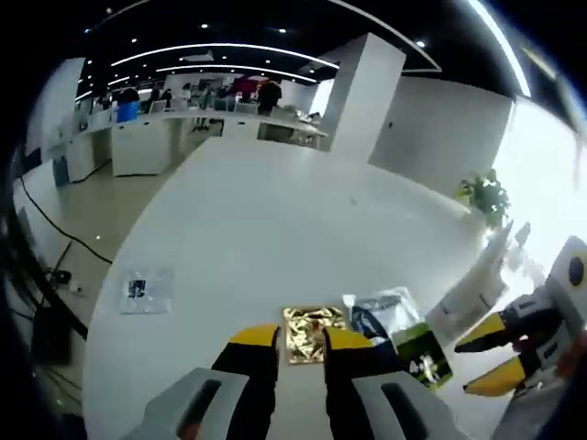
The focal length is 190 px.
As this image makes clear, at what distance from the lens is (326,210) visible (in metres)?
0.327

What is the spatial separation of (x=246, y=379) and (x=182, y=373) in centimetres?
9.9

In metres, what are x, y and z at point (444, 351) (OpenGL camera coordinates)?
(0.169, -0.136, -0.155)

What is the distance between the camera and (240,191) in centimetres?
31.4

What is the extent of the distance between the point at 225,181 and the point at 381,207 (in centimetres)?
32.4

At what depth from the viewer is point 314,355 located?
14.1cm

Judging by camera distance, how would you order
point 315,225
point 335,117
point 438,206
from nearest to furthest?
point 315,225
point 438,206
point 335,117

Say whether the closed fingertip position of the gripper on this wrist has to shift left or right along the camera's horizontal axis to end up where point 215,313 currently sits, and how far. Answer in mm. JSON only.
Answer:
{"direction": "left", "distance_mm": 74}

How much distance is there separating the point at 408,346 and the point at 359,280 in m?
0.100

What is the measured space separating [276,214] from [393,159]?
10.390 ft

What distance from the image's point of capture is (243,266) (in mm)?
198

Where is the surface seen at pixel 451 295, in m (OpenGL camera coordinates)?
(0.199, -0.077, -0.194)

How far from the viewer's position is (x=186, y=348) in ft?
0.383

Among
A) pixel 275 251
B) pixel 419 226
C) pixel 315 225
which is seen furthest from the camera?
pixel 419 226

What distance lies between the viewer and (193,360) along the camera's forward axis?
0.365ft

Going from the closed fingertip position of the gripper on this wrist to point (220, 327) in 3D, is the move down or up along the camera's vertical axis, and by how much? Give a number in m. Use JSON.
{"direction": "down", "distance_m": 0.026}

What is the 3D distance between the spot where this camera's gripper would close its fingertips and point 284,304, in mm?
54

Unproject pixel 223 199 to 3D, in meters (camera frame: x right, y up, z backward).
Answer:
(-0.124, 0.060, -0.284)

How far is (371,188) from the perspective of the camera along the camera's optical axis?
1.566ft

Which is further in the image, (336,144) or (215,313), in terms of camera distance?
(336,144)

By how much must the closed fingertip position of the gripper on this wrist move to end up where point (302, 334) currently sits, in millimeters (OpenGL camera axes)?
(2, -34, -30)

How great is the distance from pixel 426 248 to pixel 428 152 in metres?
2.670

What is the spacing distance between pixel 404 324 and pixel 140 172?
9.340ft

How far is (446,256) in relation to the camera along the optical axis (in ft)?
1.039

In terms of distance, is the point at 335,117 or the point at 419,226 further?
the point at 335,117

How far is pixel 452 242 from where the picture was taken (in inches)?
14.85
